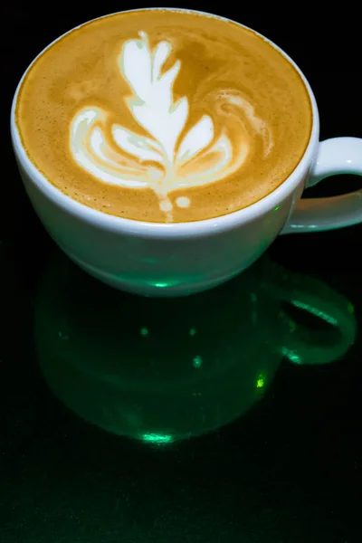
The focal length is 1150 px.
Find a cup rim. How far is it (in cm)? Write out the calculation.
Position in the image: (167, 227)
Endpoints: (26, 170), (311, 159)
Size in the image = √((311 - 26)² + (170 - 159)²) = 285 px
True size ≈ 9.3 cm
Depth = focal length · true size / size in the image = 1150 · 9.3 / 285 = 37.5 cm
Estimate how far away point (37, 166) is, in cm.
38.7
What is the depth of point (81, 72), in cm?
42.3
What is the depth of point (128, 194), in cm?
38.6
